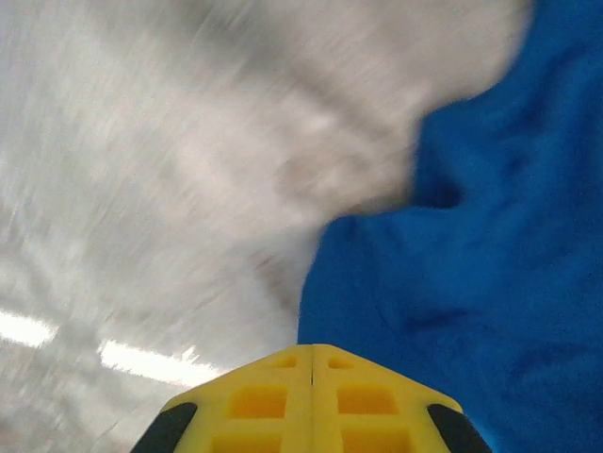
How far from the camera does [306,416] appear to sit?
0.197 feet

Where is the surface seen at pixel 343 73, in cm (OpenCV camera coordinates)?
(2.3, -9.6, 22.9)

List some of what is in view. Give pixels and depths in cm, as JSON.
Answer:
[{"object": "blue cloth", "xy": [490, 255], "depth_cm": 26.0}]

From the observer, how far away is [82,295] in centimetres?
19.6

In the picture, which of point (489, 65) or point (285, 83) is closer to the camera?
point (285, 83)

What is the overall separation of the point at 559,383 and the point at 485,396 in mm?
64

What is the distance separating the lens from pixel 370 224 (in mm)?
249

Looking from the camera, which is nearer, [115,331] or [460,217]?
[115,331]

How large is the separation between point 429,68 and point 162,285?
223 mm

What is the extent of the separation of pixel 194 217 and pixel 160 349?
8.1 cm

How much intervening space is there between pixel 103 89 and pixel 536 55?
0.301 metres

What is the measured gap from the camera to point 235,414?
6.8 centimetres

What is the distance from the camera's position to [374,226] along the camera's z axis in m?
0.249

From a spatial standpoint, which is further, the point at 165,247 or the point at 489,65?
the point at 489,65

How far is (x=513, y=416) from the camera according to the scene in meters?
0.263

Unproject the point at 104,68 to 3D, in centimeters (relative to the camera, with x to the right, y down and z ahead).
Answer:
(-10.0, -7.9, 18.2)

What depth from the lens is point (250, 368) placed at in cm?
7.7

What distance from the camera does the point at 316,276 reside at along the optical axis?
22.4cm
